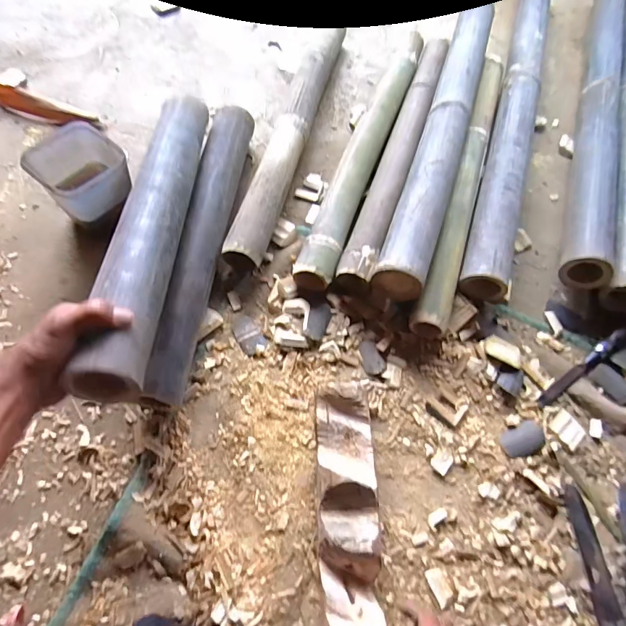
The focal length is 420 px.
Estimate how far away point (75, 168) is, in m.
0.580
